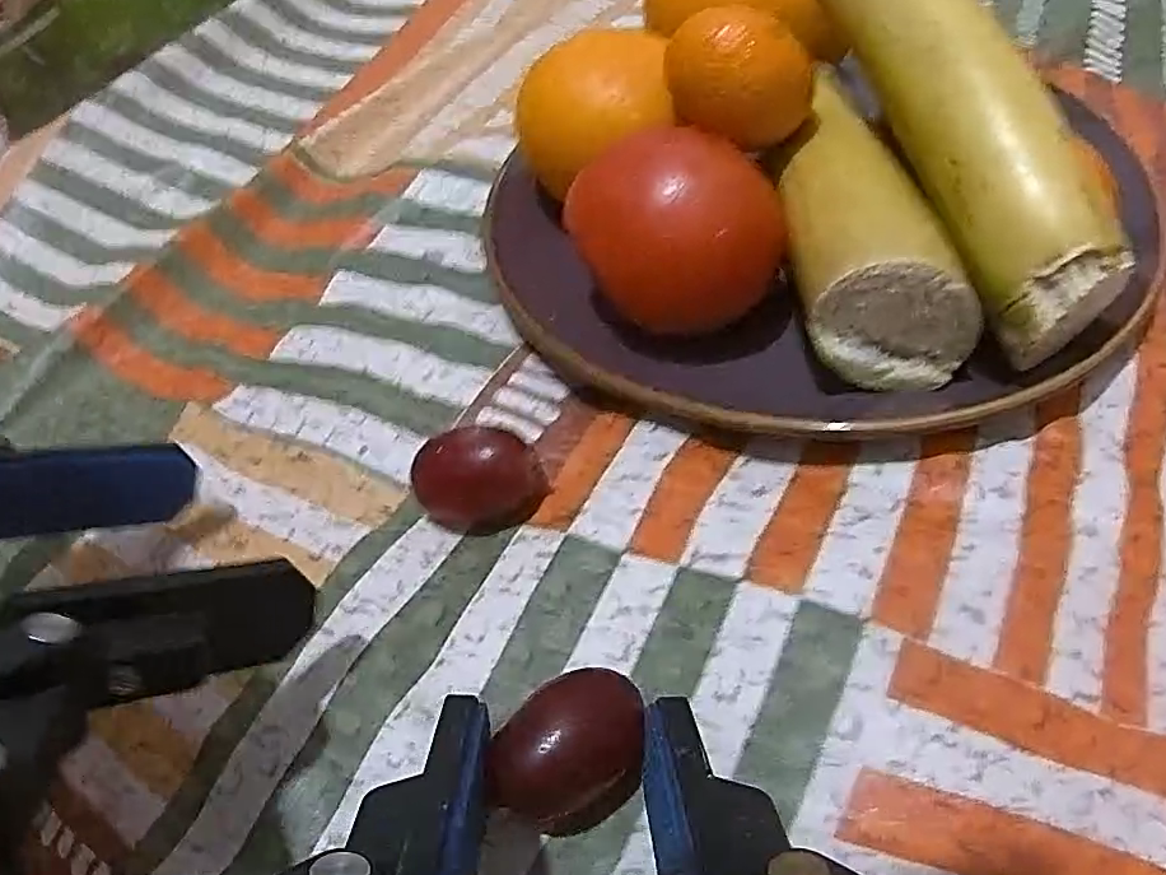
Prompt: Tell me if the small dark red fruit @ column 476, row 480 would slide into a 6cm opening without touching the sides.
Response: Yes

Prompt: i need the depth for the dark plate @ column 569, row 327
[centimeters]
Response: 18.5

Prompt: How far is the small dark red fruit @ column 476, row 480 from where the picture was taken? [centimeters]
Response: 15.4

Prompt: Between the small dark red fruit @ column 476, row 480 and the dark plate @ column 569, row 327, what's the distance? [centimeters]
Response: 5.3

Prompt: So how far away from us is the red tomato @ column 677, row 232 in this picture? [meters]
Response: 0.153

